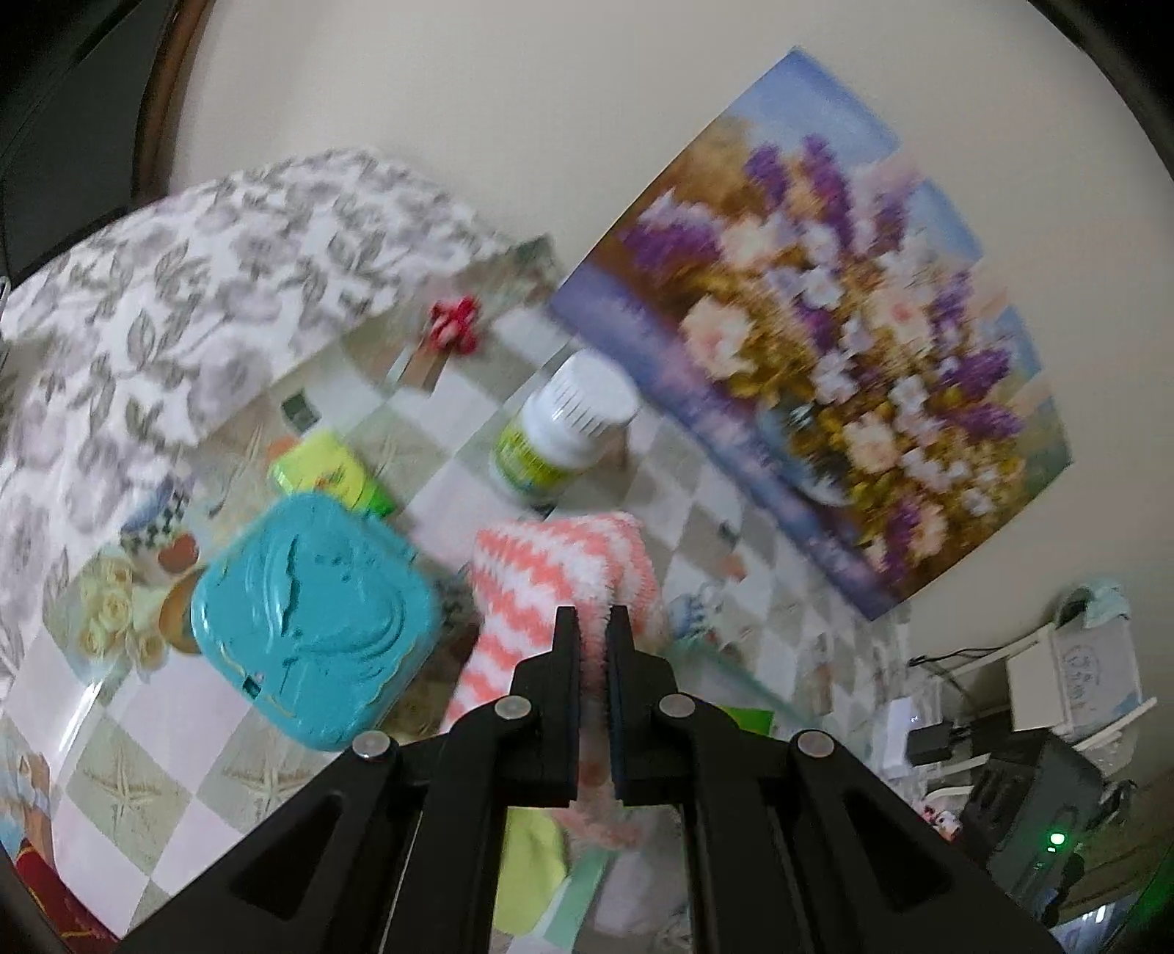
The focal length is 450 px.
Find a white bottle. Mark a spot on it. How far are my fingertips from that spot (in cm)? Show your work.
Where the fingertips would meet: at (584, 621), depth ~ 13.1 cm
White bottle: at (560, 435), depth ~ 25.4 cm
Ahead = object depth - fingertip depth = 25.4 - 13.1 = 12.3 cm
Right of the fingertips ~ -1.4 cm
Down from the fingertips ~ -7.4 cm
Total distance = sqrt(ahead**2 + right**2 + down**2) = sqrt(12.3**2 + (-1.4)**2 + (-7.4)**2) = 14.4 cm
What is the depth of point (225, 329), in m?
0.226
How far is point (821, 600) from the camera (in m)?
0.474
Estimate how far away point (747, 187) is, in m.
0.320
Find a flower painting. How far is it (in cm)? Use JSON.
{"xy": [792, 289], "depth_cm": 36.1}
